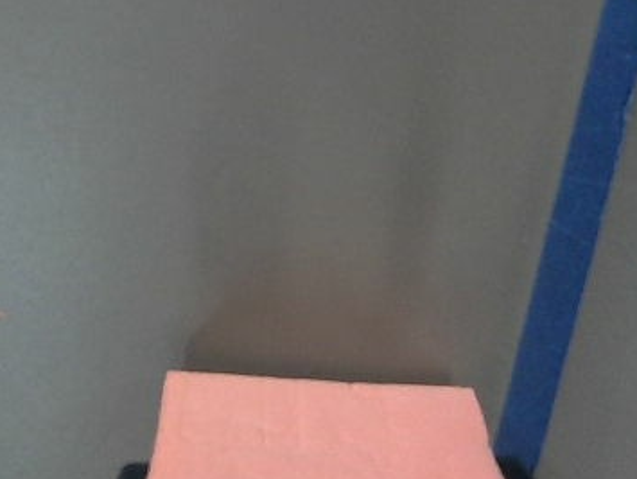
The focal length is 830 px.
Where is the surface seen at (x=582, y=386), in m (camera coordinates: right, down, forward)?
(0.053, 0.030, 0.175)

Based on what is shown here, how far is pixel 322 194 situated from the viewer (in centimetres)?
16.2

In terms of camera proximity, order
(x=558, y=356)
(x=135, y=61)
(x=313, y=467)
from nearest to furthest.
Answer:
(x=313, y=467) → (x=135, y=61) → (x=558, y=356)

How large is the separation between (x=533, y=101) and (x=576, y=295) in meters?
0.04

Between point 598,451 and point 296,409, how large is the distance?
69 mm

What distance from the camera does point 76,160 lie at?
0.517ft

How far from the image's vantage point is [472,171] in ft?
0.53

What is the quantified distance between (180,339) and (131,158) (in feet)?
0.12

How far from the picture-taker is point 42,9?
0.491ft

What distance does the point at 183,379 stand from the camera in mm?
156

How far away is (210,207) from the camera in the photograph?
0.16 metres

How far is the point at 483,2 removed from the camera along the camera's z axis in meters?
0.15

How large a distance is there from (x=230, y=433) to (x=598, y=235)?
0.266 feet

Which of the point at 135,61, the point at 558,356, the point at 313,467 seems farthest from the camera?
the point at 558,356

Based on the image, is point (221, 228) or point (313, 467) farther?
point (221, 228)

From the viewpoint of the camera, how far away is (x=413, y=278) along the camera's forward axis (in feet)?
0.55

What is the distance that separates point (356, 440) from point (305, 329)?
1.31 inches

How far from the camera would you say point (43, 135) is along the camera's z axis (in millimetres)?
156

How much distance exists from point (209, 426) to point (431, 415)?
40 mm

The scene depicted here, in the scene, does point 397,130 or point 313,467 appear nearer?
point 313,467

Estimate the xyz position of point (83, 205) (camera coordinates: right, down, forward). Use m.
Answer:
(-0.046, -0.007, 0.160)

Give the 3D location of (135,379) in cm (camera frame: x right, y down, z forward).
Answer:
(-3.7, 2.9, 17.0)

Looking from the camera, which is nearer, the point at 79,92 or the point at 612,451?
the point at 79,92
